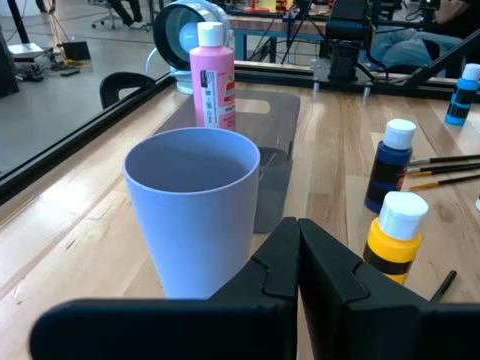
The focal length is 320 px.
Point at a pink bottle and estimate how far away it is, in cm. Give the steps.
Position in the image: (210, 56)
Edge pixels: (192, 77), (233, 75)
Span in the image = sqrt((233 - 192)^2 + (77 - 75)^2) = 41 px
True span ≈ 4.6 cm
Distance from the camera = focal length * true span / span in the image = 320 * 4.6 / 41 = 35.9 cm
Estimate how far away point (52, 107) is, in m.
2.969
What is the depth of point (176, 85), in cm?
69.6
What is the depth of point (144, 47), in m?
4.684
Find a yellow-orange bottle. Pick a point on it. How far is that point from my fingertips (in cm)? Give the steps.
Where the fingertips would meet: pixel (298, 239), depth ≈ 11.0 cm
Yellow-orange bottle: pixel (394, 238), depth ≈ 20.8 cm
Ahead = object depth - fingertip depth = 20.8 - 11.0 = 9.8 cm
Right of the fingertips ≈ 7.1 cm
Down from the fingertips ≈ 1.7 cm
Distance = sqrt(ahead^2 + right^2 + down^2) = sqrt(9.8^2 + 7.1^2 + 1.7^2) = 12.2 cm
